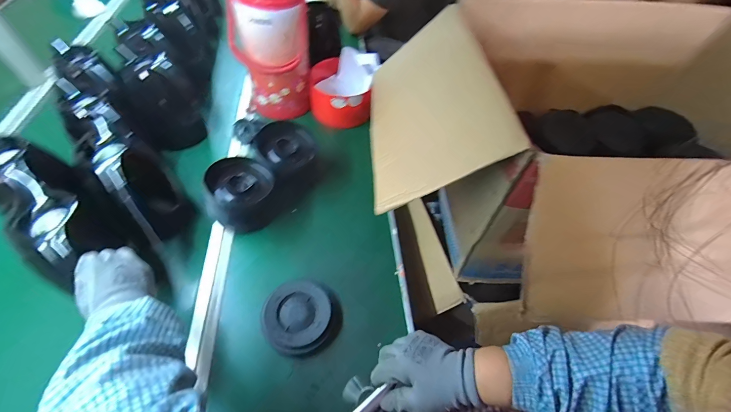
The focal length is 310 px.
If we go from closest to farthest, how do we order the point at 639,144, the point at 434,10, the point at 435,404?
the point at 435,404, the point at 639,144, the point at 434,10

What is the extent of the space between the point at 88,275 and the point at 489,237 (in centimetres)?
57.0

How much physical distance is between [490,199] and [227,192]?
0.458 meters

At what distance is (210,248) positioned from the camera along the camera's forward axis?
0.605m

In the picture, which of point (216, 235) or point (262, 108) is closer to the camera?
point (216, 235)

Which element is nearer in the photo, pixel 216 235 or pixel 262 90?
pixel 216 235

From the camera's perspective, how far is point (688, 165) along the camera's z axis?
0.353 m

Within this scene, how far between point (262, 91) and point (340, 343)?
0.634m

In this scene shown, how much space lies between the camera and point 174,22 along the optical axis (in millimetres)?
766

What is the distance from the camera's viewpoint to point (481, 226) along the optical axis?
1.666ft

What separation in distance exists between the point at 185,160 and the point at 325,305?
0.481m

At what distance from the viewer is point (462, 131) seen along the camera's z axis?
18.17 inches

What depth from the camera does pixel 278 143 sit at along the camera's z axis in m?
0.663

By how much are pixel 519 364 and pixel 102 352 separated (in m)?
0.428

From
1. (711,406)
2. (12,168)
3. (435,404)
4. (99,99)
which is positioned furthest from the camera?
(99,99)

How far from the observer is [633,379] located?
0.301 meters

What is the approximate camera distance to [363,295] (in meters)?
0.572

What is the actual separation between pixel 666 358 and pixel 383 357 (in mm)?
295

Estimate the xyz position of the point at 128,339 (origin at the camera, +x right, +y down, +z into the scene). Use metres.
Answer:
(-0.236, 0.133, 0.310)

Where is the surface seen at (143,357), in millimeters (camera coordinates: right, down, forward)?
(-202, 138, 283)

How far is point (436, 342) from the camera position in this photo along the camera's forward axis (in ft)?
1.332

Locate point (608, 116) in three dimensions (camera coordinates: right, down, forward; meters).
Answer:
(0.562, -0.207, 0.718)
